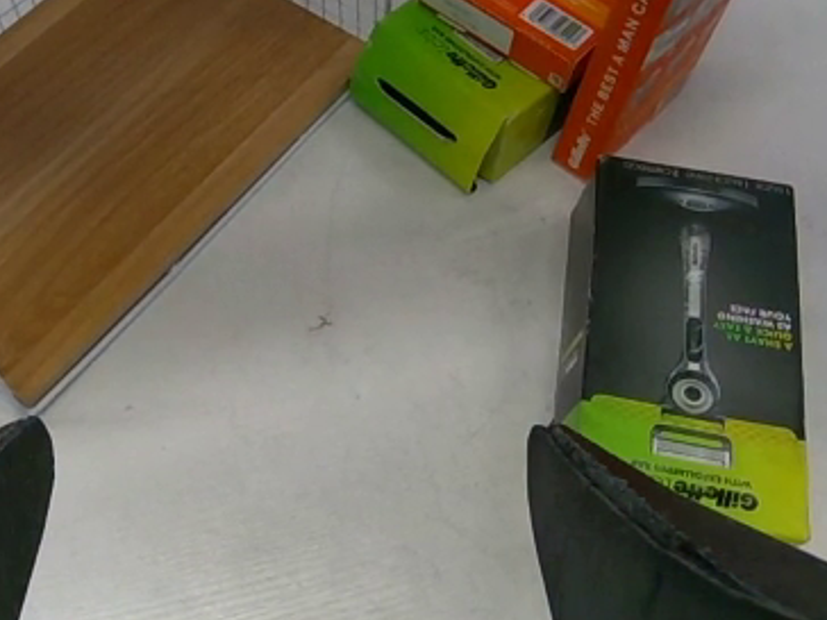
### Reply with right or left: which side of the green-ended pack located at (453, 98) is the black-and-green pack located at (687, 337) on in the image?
Right

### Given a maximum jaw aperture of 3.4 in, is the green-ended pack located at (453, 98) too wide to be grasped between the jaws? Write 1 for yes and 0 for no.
0

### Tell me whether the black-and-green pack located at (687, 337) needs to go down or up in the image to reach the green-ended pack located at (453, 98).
Up

